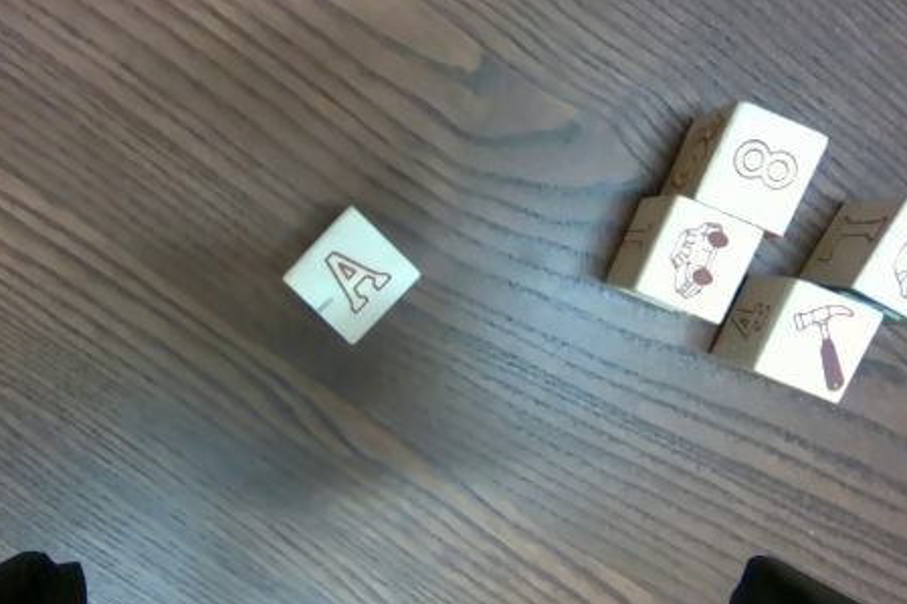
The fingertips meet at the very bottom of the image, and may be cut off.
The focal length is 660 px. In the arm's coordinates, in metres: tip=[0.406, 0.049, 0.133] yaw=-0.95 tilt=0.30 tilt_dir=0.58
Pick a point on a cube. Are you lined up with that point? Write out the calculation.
Cube: pixel (352, 275)
Where the gripper would land: (374, 397)
Gap right in the image ≈ -0.007 m
Gap up in the image ≈ 0.043 m
Image right, in the arm's axes = (cos(yaw), sin(yaw)) = (cos(-0.95), sin(-0.95)) = (0.582, -0.813)
Image up, in the arm's axes = (-sin(yaw), cos(yaw)) = (0.813, 0.582)
Move = gap right × image right + gap up × image up = -0.007 × (0.582, -0.813) + 0.043 × (0.813, 0.582) = (0.031, 0.031) m
Goal = tip + move = (0.406, 0.049) + (0.031, 0.031) = (0.437, 0.080) m
Length of the move = √(0.031² + 0.031²) = 0.044 m
Lined up (within 0.02 m)? 0.044 ≥ 0.02, so no
